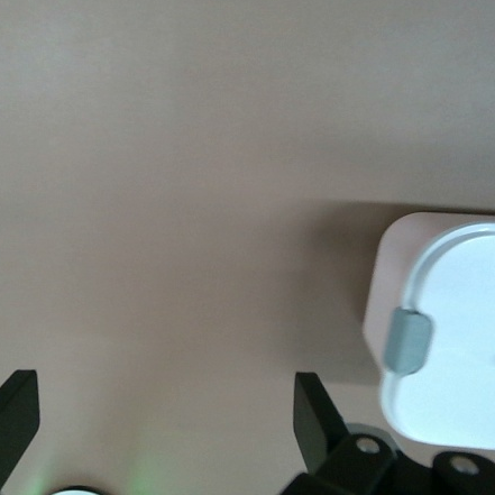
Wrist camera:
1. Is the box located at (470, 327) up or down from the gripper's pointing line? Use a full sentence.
In gripper coordinates, the vertical direction toward the box located at (470, 327) is down.
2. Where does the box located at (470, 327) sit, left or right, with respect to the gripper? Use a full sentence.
With respect to the fingers, the box located at (470, 327) is located on the right.
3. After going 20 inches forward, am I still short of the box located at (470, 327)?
No.
